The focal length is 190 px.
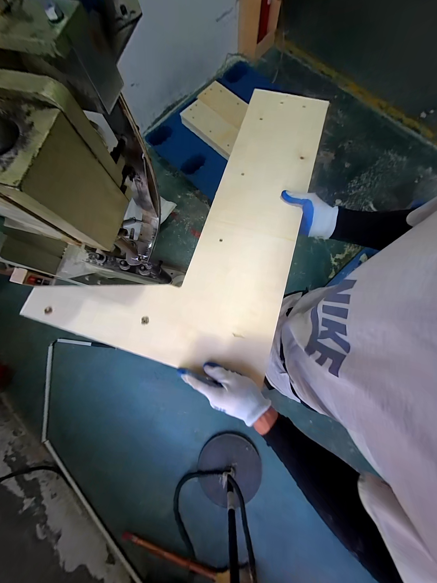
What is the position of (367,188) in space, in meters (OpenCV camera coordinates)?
(1.223, -0.846, 1.519)

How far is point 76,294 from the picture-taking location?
413 millimetres

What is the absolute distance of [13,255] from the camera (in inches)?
19.04

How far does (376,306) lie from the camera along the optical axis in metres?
0.206

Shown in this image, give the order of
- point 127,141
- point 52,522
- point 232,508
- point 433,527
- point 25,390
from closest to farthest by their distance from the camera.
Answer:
point 433,527 < point 127,141 < point 232,508 < point 52,522 < point 25,390

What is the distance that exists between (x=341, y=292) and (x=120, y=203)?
1.115 feet

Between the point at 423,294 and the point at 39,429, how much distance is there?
2103 mm

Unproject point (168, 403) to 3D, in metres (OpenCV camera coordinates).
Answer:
(-0.352, 0.791, 1.315)

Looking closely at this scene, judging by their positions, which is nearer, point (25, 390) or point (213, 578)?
point (213, 578)

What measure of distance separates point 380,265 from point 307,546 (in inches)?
82.14

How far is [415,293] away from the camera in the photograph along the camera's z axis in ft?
0.582

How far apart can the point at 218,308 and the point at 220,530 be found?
1644 millimetres

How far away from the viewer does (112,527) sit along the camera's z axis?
1.151m

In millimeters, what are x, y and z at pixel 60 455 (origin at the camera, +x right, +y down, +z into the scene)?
(-1023, 1059, 1200)

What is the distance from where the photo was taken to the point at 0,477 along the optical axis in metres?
1.021

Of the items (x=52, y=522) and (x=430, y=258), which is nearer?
(x=430, y=258)

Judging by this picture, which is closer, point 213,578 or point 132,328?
point 132,328

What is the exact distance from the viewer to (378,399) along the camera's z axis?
180mm

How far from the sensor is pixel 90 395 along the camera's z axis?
4.139ft

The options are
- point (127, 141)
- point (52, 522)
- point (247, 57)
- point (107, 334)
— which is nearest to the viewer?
point (127, 141)

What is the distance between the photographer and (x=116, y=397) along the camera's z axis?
4.262 feet

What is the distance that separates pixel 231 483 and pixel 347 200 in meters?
2.146

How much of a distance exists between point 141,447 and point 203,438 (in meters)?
0.432
